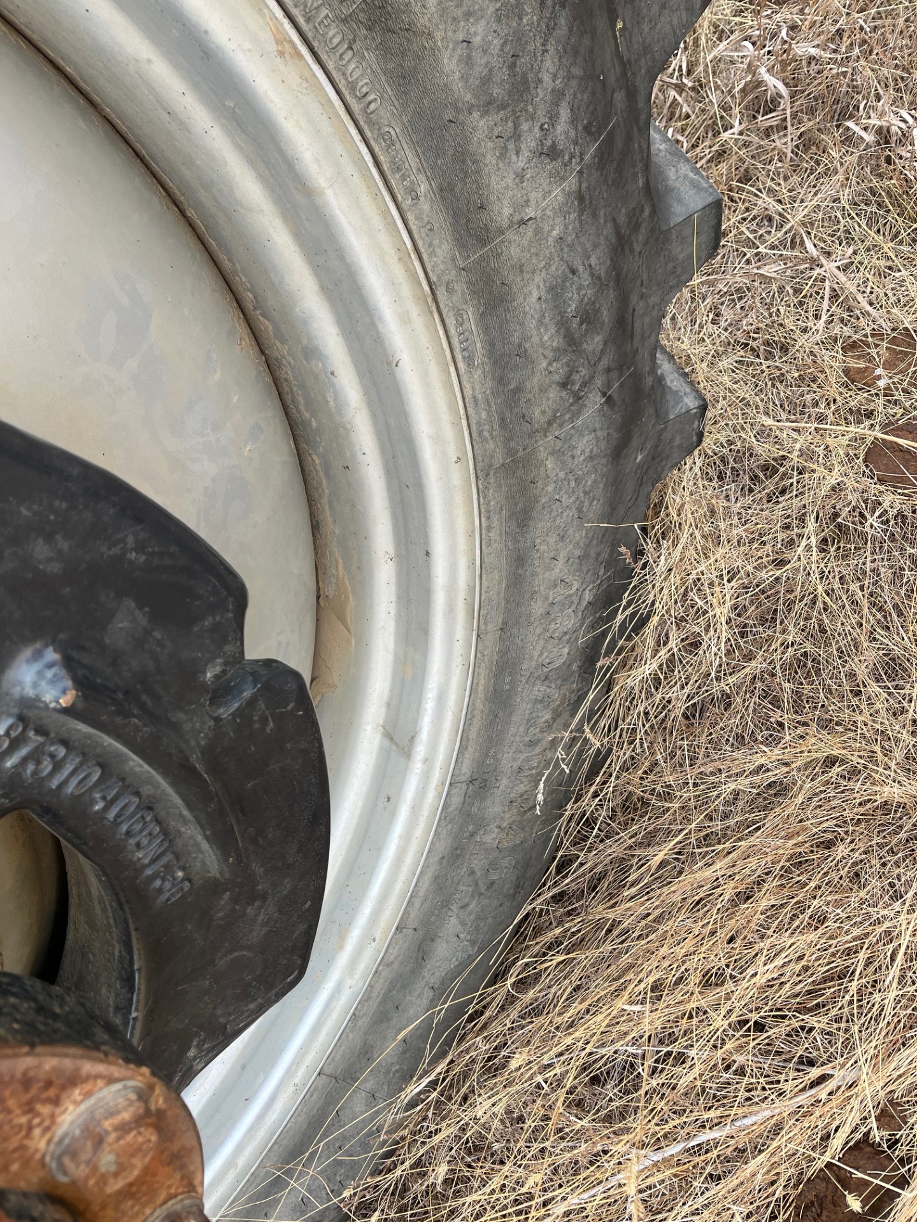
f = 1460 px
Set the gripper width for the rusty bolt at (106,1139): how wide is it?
About 3.2 cm.
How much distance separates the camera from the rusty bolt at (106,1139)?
Approximately 37.9 cm.
